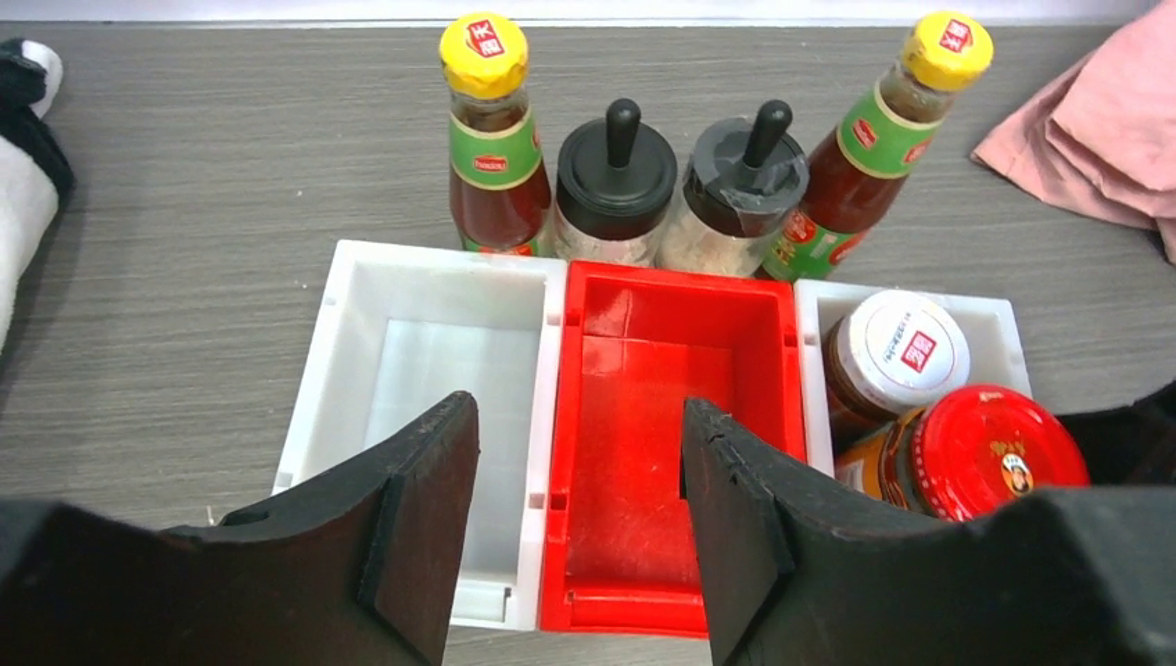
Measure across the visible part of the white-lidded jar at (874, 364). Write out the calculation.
True span ≈ 7.0 cm
Opposite edges: (826, 390), (955, 321)
Span in the image = √((955 - 826)² + (390 - 321)²) = 146 px
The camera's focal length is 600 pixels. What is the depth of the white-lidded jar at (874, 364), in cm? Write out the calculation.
Depth = focal length · true span / span in the image = 600 · 7.0 / 146 = 28.8 cm
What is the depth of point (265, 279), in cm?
38.3
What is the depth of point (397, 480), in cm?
8.9
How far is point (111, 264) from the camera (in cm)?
38.0
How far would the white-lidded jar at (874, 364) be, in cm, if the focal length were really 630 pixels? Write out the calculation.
Depth = focal length · true span / span in the image = 630 · 7.0 / 146 = 30.2 cm
